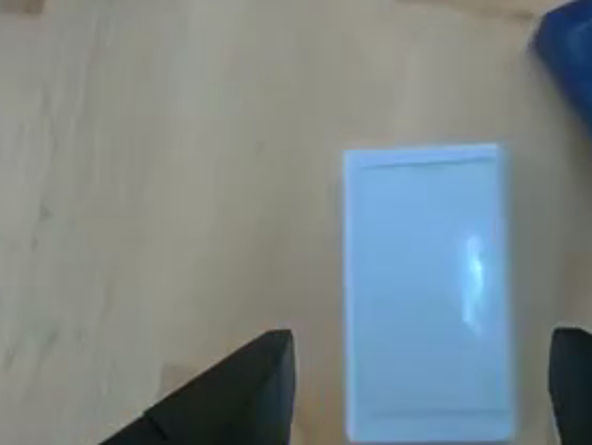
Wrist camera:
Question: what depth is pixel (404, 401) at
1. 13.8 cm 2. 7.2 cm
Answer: 1

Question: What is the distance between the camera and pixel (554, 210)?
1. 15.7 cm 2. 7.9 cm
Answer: 1

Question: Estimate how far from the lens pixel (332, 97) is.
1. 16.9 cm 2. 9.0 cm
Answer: 1

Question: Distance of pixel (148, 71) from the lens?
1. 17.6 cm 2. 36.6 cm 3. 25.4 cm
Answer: 1

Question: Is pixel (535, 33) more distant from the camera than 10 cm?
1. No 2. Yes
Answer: 2

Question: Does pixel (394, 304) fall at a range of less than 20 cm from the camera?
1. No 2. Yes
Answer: 2

